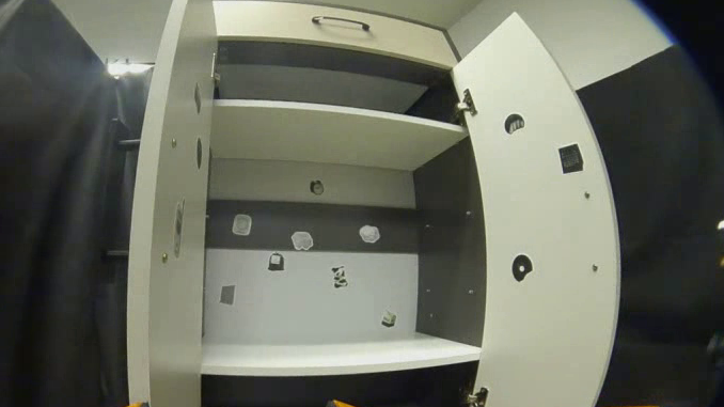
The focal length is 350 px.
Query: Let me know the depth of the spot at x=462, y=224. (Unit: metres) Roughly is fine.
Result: 0.65 metres.
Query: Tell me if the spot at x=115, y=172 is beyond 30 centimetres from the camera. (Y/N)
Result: Y.
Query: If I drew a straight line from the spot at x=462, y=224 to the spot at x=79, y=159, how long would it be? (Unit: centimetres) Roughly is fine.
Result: 103 centimetres.
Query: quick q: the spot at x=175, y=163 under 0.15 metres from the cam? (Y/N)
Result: N.
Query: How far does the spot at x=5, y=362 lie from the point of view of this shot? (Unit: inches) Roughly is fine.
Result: 13 inches.
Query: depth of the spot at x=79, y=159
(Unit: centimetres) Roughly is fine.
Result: 74 centimetres.
